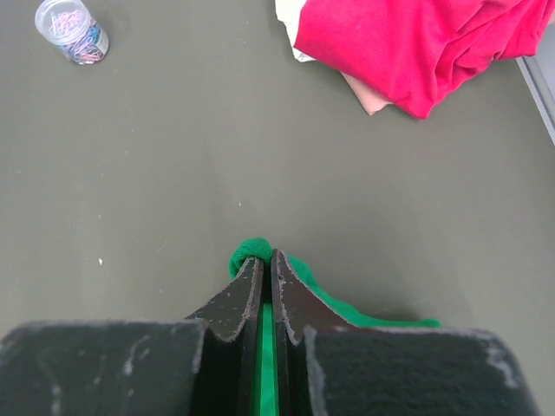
(1) What's the camera depth reading for point (208, 197)? [centimetres] Leave out the unit.
Solution: 38.3
(2) What's the camera depth reading for point (157, 193)? [centimetres] Leave out the unit.
Solution: 38.8
(3) What's the camera depth reading for point (101, 240)? [centimetres] Leave out the unit.
Solution: 38.2
(4) What's the camera depth reading for point (525, 165)? [centimetres] Leave out the unit.
Solution: 36.4
(5) What's the camera depth reading for point (538, 399)? [centimetres] Leave out the unit.
Solution: 31.9
(6) What's the camera depth reading for point (37, 93)? [centimetres] Leave out the unit.
Solution: 42.9
(7) In this photo, does point (250, 23) lie less than 60 centimeters from the point the shot was taken from? True or false?
Solution: true
